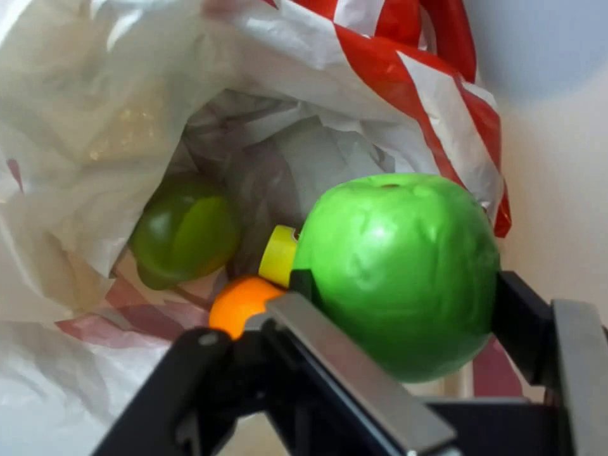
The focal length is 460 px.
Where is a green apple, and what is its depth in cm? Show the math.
Position in the image: (185, 239)
Opposite edges: (131, 245), (233, 211)
Size in pixels = sqrt((233 - 131)^2 + (245 - 211)^2) = 108 px
True size ≈ 6.1 cm
Distance = focal length * true size / size in pixels = 460 * 6.1 / 108 = 26.0 cm
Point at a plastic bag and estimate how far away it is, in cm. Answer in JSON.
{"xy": [320, 92], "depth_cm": 22.4}
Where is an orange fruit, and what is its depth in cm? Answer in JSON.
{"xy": [238, 304], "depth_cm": 29.2}
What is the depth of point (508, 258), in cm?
33.3
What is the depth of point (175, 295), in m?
0.338
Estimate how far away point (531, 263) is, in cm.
33.4
